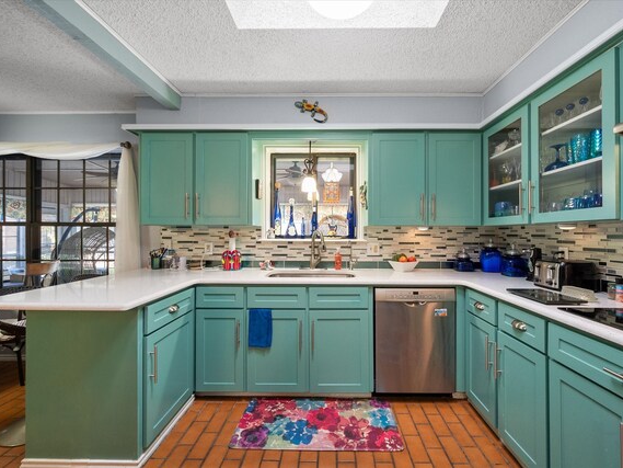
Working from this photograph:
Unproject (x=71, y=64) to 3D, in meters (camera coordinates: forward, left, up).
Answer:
(2.48, 1.74, 1.24)

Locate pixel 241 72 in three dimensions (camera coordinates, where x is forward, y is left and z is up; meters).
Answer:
(2.59, 0.54, 1.26)

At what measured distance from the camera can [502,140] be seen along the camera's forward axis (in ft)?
8.27

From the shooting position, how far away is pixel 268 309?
8.21 ft

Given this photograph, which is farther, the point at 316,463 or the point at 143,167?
the point at 143,167

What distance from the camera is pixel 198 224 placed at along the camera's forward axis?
2913 mm

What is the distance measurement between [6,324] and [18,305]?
113cm

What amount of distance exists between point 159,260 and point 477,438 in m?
2.91

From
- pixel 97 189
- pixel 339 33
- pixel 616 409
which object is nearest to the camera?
pixel 616 409

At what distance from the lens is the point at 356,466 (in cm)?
180

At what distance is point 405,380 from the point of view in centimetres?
244

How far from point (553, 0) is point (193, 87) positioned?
2.59 m

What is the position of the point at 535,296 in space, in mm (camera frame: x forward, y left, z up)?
(1718, -1223, -339)

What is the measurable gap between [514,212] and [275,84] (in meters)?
2.14

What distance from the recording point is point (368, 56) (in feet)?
7.52

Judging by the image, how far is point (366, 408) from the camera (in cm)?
236

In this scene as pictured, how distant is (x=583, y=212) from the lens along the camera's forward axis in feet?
5.38

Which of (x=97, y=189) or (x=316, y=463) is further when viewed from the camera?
(x=97, y=189)

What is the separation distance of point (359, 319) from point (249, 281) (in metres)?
0.88

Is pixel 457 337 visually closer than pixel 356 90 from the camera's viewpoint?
Yes

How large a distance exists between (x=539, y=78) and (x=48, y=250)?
464 cm

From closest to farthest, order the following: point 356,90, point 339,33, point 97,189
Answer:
point 339,33
point 356,90
point 97,189

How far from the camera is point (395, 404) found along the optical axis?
7.89ft
